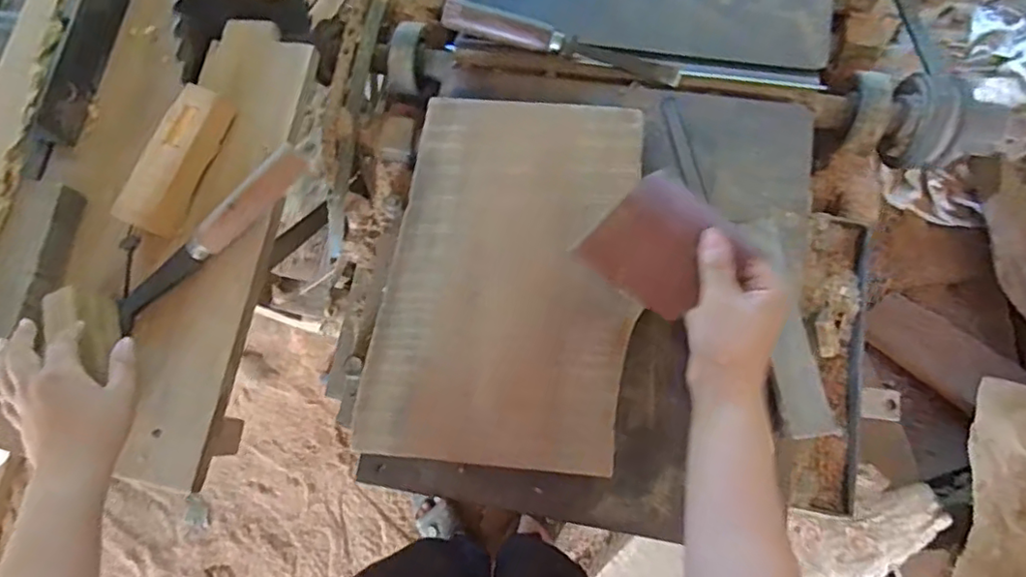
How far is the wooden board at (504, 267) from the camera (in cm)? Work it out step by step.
Opposite edges: (497, 100), (497, 466)
Actual size ≈ 35.1 cm
Size in the image = 466 − 100 = 366 px
Focal length ≈ 580 px
Depth = focal length × actual size ÷ size in the image = 580 × 35.1 ÷ 366 = 55.6 cm
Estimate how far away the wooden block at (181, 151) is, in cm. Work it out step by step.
Opposite edges: (211, 89), (140, 229)
Actual size ≈ 15.4 cm
Size in the image = √((211 − 140)² + (229 − 89)²) = 157 px
Depth = focal length × actual size ÷ size in the image = 580 × 15.4 ÷ 157 = 56.9 cm
